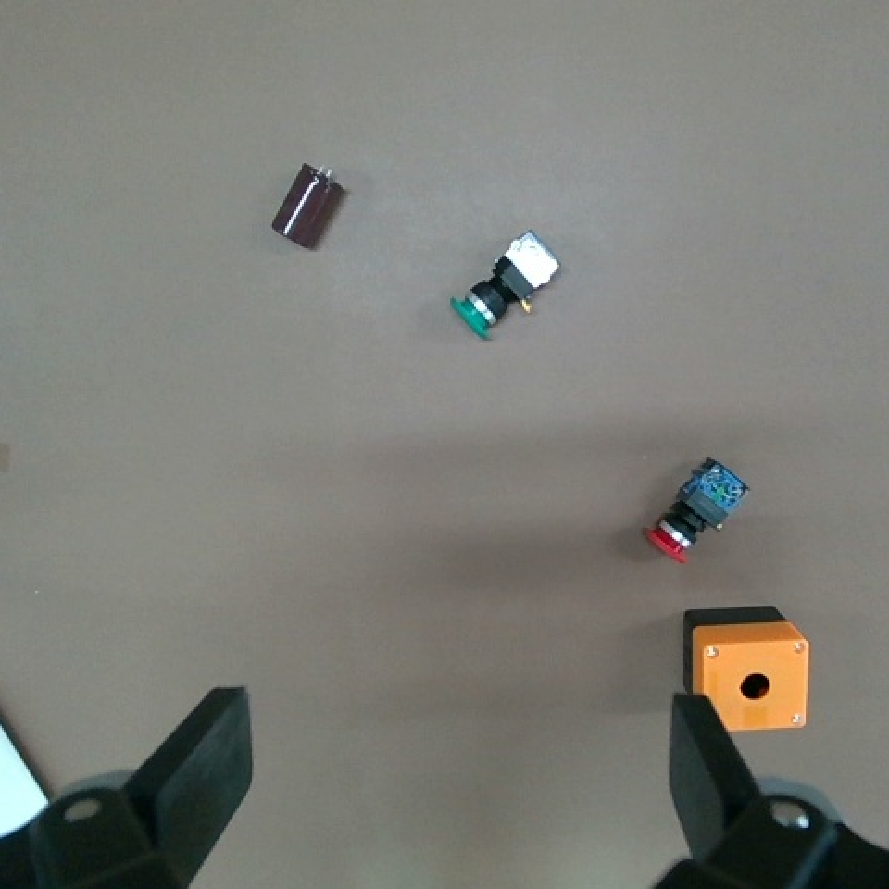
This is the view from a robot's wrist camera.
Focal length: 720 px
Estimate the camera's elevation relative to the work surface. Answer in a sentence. The camera is at 544 millimeters.
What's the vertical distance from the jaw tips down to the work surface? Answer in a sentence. I'd estimate 394 millimeters.
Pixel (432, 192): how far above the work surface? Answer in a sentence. It's 0 millimeters up.
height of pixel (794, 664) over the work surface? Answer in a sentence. Its height is 63 millimeters.
